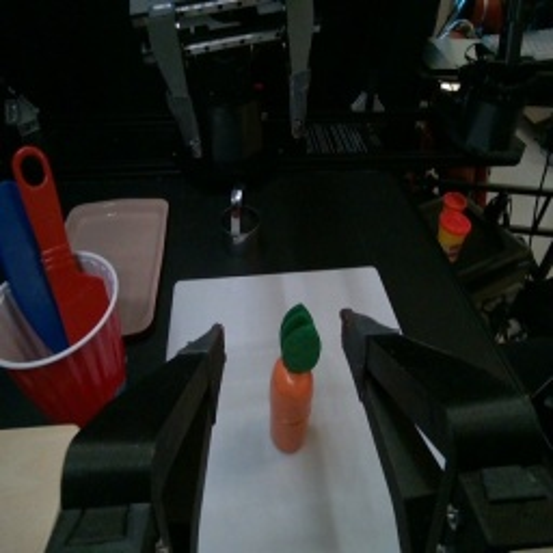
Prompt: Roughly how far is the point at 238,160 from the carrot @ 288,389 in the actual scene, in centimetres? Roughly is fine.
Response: 39 cm

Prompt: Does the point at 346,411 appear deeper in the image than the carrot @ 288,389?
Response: yes

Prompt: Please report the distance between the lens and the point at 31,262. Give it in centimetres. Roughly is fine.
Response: Close to 27 cm.

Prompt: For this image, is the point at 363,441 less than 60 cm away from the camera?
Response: yes

